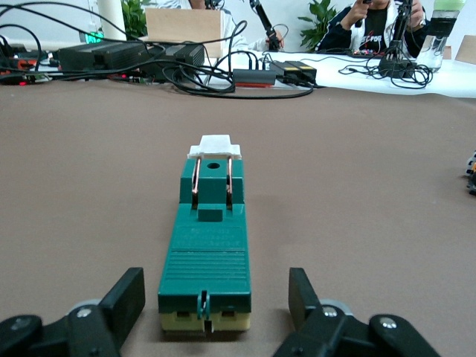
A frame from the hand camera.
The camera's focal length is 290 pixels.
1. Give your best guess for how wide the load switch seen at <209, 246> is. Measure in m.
0.042 meters
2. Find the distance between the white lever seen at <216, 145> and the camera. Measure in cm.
21.9 centimeters
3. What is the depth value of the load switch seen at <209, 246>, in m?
0.155 meters
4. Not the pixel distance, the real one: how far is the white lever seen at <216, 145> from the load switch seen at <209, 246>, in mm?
89 millimeters
